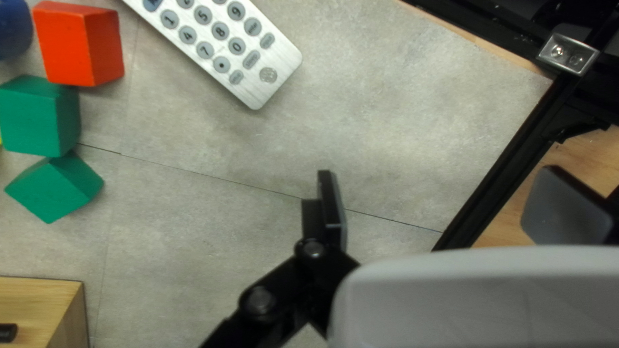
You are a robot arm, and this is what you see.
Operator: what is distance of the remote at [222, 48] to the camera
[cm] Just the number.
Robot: 20.5
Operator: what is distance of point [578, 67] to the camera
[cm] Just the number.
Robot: 23.9
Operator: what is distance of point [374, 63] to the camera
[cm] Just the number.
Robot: 24.2
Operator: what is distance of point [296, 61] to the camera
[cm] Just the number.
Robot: 21.0
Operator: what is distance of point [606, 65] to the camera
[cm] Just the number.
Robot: 23.6
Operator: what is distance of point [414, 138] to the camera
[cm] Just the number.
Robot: 27.8
